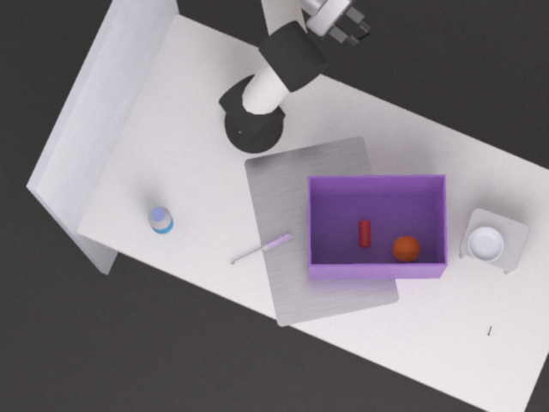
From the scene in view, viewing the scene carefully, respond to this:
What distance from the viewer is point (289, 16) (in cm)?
376.5

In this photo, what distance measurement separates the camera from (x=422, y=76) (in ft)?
15.80

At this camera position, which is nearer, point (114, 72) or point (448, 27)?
point (114, 72)

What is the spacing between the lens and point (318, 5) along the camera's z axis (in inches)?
155.79

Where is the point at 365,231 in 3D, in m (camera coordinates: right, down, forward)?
(0.208, 0.058, 4.010)

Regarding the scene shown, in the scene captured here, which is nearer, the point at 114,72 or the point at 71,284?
the point at 114,72

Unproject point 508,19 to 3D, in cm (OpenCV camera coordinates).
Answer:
(64.2, -51.2, 483.9)

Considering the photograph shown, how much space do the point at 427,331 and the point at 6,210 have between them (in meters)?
1.35

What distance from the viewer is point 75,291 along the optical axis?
4.73 m

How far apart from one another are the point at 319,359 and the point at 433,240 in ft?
2.55

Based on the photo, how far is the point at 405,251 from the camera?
3967mm

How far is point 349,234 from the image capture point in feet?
13.24

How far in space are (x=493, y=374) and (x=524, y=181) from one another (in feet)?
1.48

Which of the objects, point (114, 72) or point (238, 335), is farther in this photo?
point (238, 335)

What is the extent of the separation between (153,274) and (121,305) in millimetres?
120

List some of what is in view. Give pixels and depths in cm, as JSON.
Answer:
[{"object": "cylinder", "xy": [364, 233], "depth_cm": 400.9}, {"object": "screwdriver", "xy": [268, 245], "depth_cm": 402.2}]

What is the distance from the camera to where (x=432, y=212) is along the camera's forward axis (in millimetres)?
4042

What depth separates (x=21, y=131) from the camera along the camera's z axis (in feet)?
15.78
